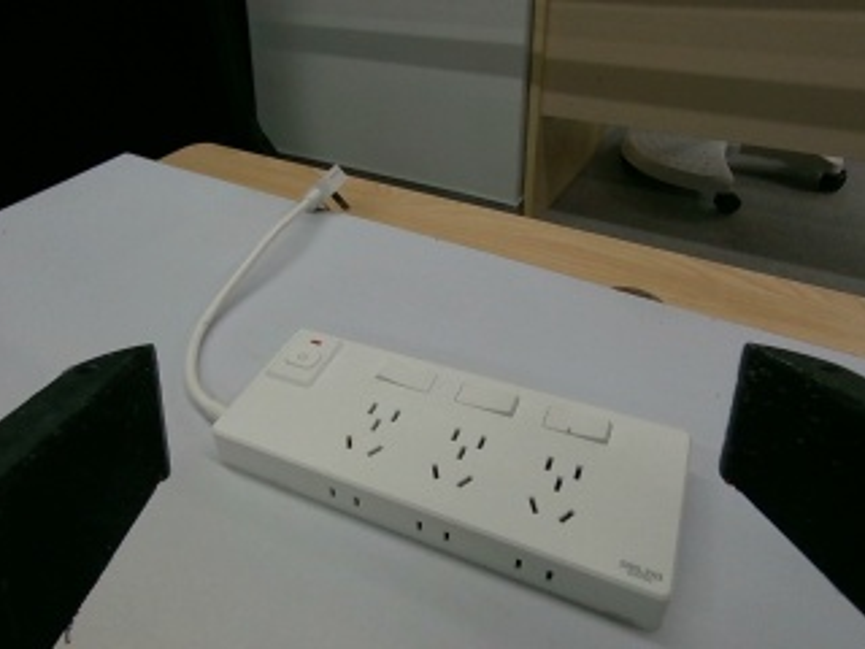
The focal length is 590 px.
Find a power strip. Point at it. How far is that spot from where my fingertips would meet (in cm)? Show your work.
Where the fingertips would meet: at (434, 358), depth ≈ 11.2 cm
Power strip: at (531, 479), depth ≈ 25.3 cm
Forward = object depth - fingertip depth = 25.3 - 11.2 = 14.1 cm
Right of the fingertips ≈ 5.3 cm
Down from the fingertips ≈ 6.1 cm
Total distance = √(forward² + right² + down²) = √(14.1² + 5.3² + 6.1²) = 16.3 cm
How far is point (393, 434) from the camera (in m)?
0.279
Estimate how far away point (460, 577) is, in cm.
24.7
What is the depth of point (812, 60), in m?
1.145
